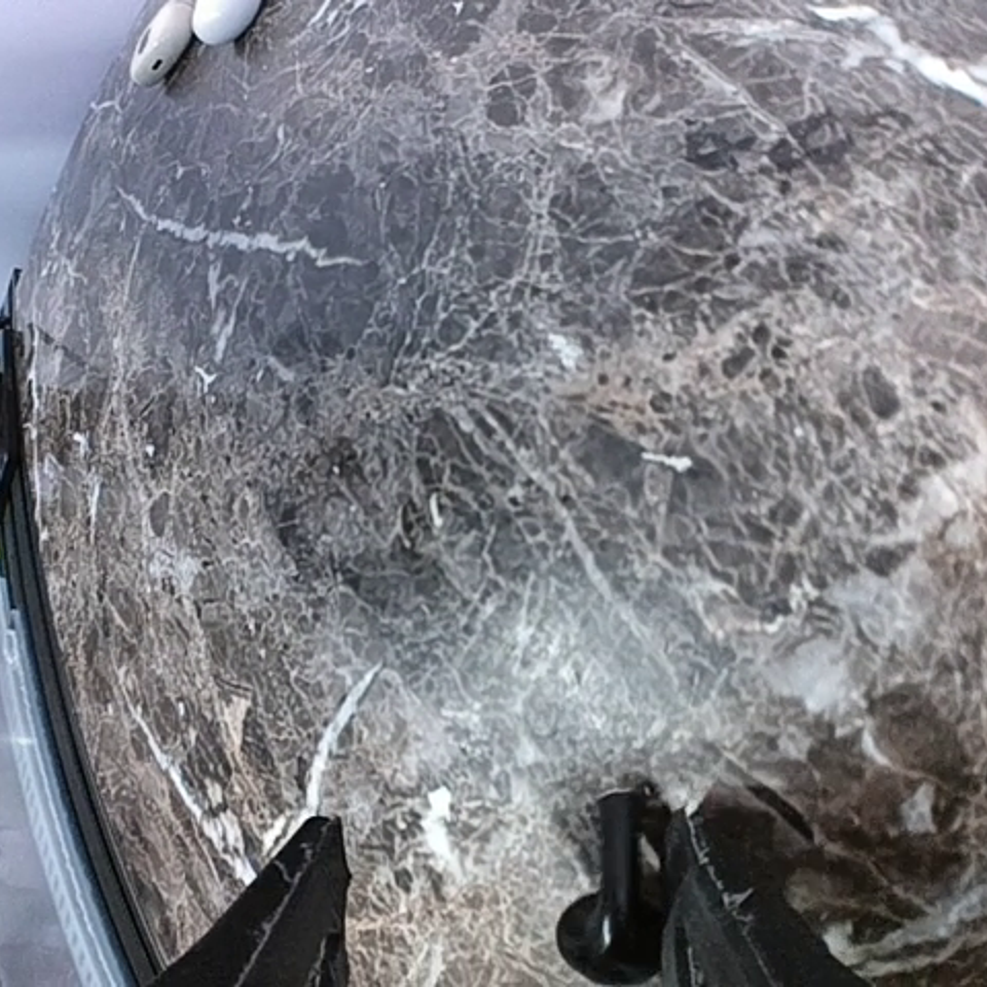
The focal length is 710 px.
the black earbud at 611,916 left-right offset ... 1.6 cm right
